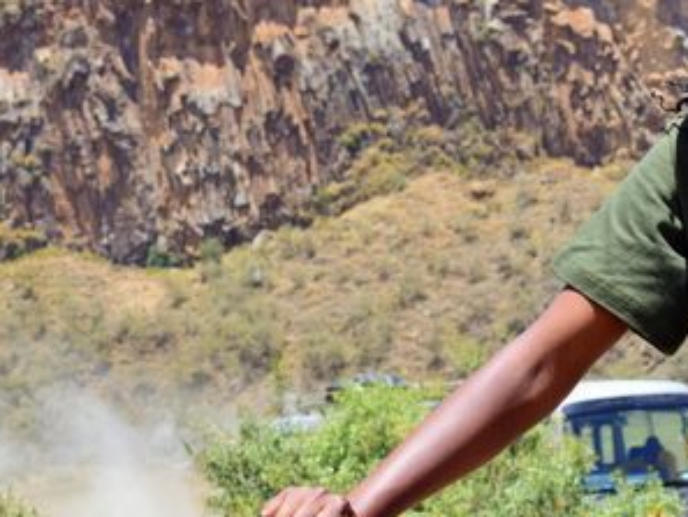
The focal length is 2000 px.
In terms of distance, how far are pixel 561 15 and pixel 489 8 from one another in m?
2.42

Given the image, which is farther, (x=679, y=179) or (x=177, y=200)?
(x=177, y=200)

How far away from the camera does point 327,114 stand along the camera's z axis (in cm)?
6705

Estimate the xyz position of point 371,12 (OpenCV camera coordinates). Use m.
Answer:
(0.95, -8.22, 67.38)

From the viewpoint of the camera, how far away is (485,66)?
2624 inches

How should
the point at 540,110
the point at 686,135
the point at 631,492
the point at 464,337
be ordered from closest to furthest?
the point at 686,135 → the point at 631,492 → the point at 464,337 → the point at 540,110

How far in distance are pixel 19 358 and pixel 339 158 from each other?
13683mm

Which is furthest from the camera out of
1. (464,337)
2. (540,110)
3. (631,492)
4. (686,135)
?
(540,110)

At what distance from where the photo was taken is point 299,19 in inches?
2671

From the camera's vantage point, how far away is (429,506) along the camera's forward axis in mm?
18077

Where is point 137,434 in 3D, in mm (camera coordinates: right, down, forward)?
(-5600, 4808, 55151)

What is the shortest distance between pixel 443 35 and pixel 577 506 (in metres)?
51.0

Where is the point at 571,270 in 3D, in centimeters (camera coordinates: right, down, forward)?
(36, 2, 317)

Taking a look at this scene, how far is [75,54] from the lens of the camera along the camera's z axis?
67313 mm

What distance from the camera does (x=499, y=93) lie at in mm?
66576

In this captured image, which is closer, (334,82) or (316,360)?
(316,360)

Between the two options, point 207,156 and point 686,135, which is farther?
point 207,156

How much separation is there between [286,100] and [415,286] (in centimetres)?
1083

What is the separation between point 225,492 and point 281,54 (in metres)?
46.8

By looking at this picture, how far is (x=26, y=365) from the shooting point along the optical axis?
58188mm

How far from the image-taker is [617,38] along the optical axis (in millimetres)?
66778

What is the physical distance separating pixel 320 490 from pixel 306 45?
6513cm

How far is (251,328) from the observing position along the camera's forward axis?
59045 millimetres
